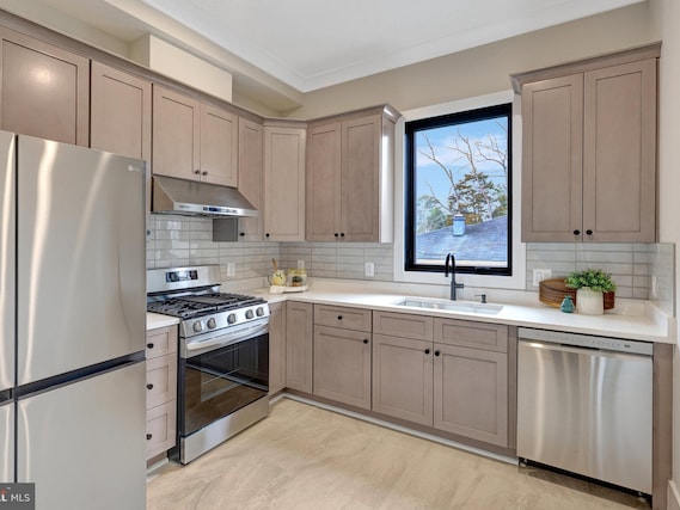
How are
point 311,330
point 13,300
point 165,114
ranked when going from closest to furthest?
point 13,300
point 165,114
point 311,330

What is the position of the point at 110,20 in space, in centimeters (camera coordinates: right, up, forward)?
(-152, 155, 248)

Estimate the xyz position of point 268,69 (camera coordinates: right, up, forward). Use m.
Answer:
(-0.65, 1.68, 3.43)

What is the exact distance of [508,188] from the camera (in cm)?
297

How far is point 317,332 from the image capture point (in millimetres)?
3132

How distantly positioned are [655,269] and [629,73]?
119cm

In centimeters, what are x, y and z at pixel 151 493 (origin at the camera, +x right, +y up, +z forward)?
(-104, -131, 206)

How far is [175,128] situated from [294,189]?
1.17 meters

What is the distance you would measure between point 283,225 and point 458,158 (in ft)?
5.37

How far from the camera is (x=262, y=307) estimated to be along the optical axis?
2.90 meters

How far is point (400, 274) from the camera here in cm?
340

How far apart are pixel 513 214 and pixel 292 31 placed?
2233 mm

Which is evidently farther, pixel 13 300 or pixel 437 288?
pixel 437 288

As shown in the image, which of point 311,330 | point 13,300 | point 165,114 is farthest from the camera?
point 311,330

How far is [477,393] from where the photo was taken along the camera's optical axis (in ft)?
8.05

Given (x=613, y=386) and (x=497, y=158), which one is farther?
(x=497, y=158)

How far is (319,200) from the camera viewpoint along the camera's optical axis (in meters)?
3.48

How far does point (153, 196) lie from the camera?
2.52 m

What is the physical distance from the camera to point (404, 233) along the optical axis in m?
3.38

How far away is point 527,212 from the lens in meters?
2.58

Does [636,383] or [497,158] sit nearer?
[636,383]

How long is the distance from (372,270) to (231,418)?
1719 mm

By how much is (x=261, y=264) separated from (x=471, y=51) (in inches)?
105
